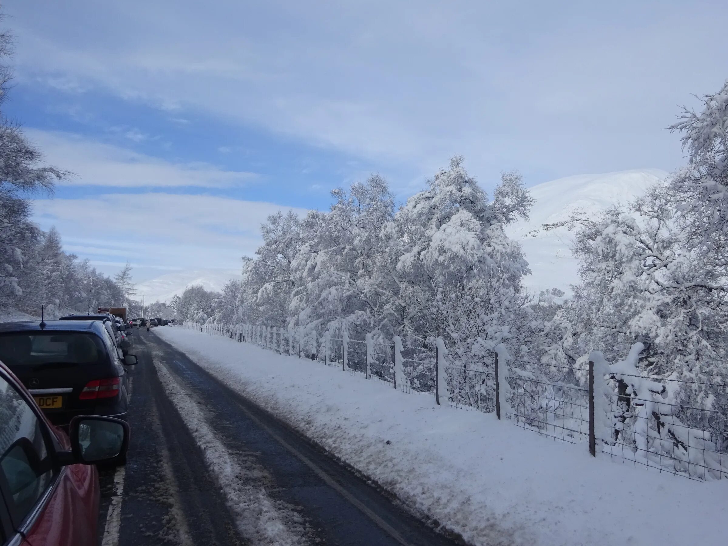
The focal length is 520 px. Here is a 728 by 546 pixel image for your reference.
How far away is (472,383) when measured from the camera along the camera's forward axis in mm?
14493

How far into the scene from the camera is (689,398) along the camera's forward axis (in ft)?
53.7

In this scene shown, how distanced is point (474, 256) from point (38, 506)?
18.3 meters

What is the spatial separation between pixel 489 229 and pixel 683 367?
8.16 metres

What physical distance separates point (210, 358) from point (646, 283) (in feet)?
65.4

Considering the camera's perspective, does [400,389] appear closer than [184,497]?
No

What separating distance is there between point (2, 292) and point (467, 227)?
30.8m

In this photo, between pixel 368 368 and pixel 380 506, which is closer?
pixel 380 506

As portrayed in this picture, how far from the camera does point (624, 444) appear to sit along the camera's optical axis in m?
7.30

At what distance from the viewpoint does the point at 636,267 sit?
62.9 feet

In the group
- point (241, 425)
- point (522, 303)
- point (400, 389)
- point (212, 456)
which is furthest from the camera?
point (522, 303)

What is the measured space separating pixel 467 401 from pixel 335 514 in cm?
771

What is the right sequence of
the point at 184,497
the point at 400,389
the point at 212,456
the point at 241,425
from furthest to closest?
1. the point at 400,389
2. the point at 241,425
3. the point at 212,456
4. the point at 184,497

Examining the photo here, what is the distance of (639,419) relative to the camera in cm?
856

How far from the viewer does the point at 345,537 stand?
204 inches

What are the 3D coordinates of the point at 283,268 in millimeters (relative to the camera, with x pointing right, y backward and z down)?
(-5967, -38108, -380)

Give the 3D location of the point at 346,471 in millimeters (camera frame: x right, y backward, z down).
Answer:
(-265, -7504, 2822)

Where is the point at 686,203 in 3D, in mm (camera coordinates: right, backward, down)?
(7014, -11641, -1536)

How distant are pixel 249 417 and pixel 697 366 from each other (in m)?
13.9

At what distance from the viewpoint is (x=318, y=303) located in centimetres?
2777

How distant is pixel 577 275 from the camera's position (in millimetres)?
22878

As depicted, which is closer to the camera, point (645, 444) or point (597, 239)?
point (645, 444)

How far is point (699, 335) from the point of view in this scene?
1686cm
